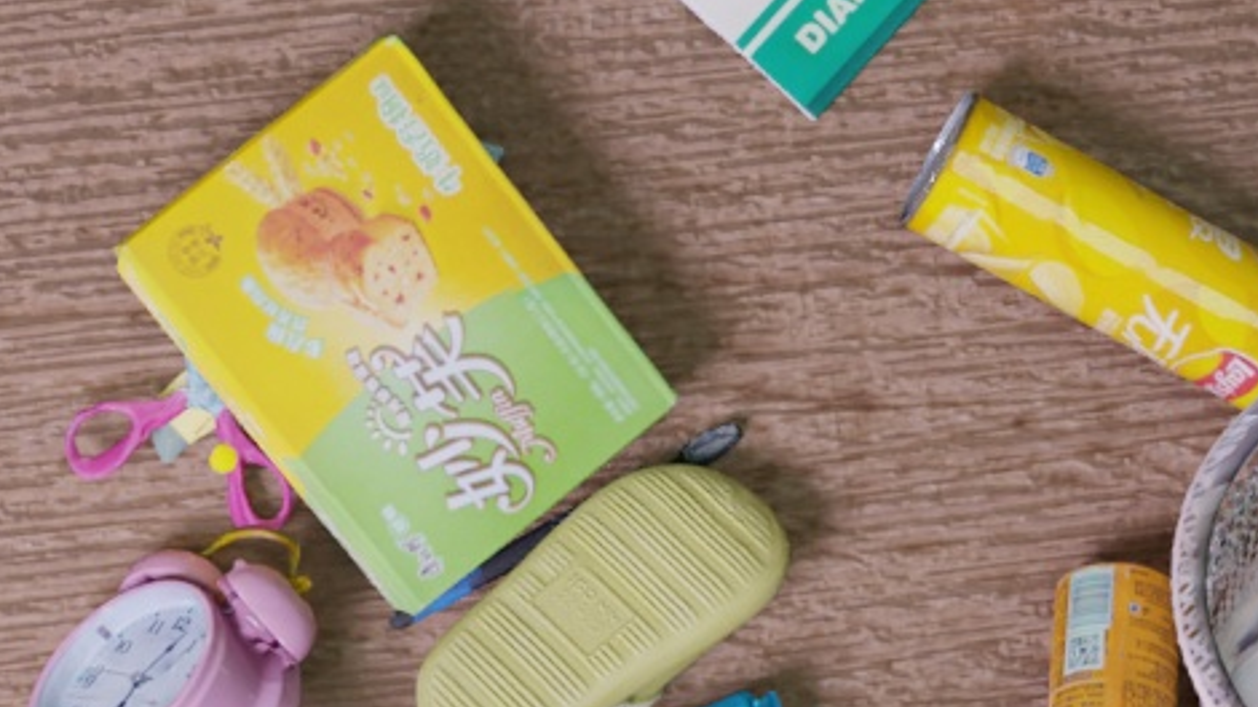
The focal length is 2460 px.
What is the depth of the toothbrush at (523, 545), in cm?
114.9
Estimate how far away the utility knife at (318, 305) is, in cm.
113.4
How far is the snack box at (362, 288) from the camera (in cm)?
109.7
